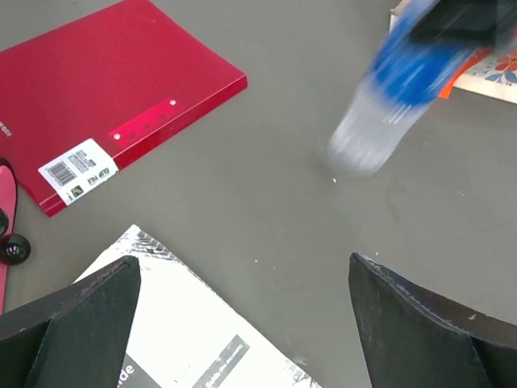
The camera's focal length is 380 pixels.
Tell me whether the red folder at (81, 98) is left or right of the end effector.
left
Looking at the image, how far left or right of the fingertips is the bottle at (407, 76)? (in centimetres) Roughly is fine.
right 12
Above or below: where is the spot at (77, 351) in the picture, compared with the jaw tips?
Below.
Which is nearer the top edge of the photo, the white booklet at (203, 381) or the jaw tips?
The jaw tips.
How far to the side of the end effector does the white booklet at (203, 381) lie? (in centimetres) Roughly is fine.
left 4
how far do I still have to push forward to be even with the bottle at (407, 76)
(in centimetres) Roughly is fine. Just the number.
19
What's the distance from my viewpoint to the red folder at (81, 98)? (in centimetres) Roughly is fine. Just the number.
48
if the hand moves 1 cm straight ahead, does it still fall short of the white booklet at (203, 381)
Yes.
